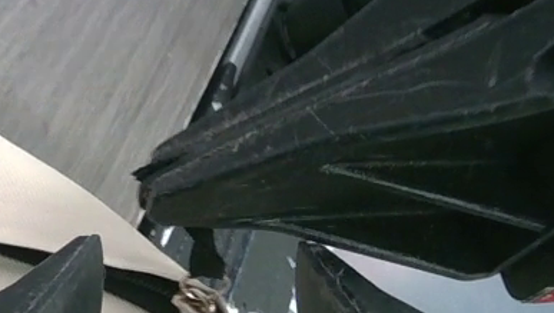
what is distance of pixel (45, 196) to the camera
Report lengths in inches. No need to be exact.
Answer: 7
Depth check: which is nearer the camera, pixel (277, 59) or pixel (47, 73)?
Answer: pixel (47, 73)
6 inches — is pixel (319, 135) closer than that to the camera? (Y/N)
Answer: Y.
